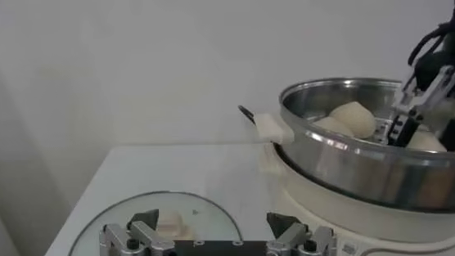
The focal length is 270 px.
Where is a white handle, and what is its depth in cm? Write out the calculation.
Location: (275, 131)
Opposite edges: (255, 123), (294, 134)
Size in pixels = sqrt((294 - 255)^2 + (134 - 123)^2) = 41 px
Physical size: about 6.3 cm
Depth = focal length * physical size / size in pixels = 270 * 6.3 / 41 = 41.5 cm
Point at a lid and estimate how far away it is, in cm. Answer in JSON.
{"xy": [208, 221], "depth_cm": 50.1}
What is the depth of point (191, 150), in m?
0.72
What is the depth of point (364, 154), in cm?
30.4
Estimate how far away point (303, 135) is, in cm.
35.9
